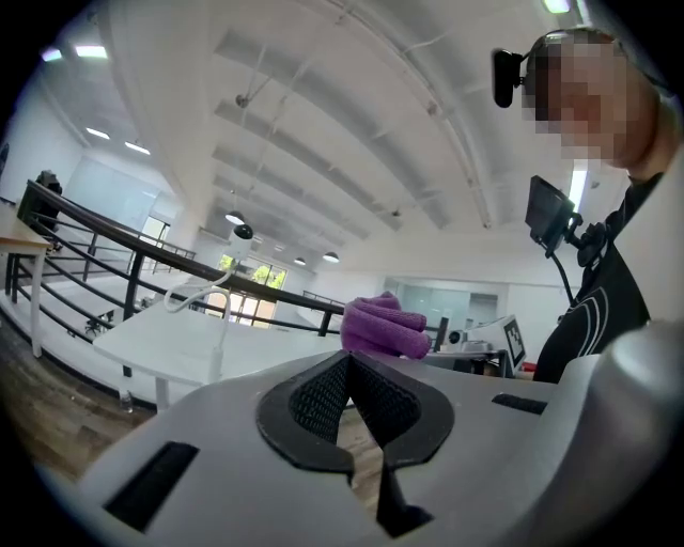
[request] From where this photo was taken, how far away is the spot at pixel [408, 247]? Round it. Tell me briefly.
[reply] Around 5.1 m.
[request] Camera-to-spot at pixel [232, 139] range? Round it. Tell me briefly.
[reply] Roughly 2.8 m.
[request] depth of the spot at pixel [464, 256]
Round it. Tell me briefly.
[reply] About 3.7 m.
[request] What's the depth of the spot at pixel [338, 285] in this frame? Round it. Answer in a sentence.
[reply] I'd say 7.2 m.
